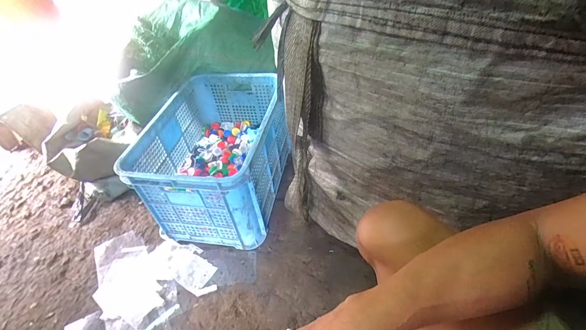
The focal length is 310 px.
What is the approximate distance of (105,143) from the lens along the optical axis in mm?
1017

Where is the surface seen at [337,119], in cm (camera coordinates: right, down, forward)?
(8.5, -8.7, 59.6)

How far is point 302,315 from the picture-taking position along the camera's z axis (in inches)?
30.14

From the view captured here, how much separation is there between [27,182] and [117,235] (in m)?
0.495

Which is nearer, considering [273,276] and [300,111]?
[300,111]

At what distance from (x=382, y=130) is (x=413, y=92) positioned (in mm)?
100

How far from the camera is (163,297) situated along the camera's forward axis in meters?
0.835

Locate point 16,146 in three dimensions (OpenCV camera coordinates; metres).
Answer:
(-1.129, -0.075, 1.268)

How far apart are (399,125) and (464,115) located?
99mm

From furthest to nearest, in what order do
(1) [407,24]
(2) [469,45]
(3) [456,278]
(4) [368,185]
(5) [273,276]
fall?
(5) [273,276]
(4) [368,185]
(1) [407,24]
(2) [469,45]
(3) [456,278]

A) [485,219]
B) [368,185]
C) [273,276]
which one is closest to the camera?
[485,219]

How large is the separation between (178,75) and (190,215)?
0.483 metres

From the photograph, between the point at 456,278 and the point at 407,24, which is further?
the point at 407,24

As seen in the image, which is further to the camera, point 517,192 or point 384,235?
point 517,192

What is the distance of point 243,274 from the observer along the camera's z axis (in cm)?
86.7

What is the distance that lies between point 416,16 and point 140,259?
94.1cm

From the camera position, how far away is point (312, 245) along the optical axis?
3.010ft

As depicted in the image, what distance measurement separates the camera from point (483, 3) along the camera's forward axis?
0.304 metres

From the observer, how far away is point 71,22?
167.1 cm

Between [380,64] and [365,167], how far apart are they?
0.222 metres

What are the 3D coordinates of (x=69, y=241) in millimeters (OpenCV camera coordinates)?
(-711, 243, 990)

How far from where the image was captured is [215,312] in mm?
797

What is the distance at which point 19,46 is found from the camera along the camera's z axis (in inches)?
68.21
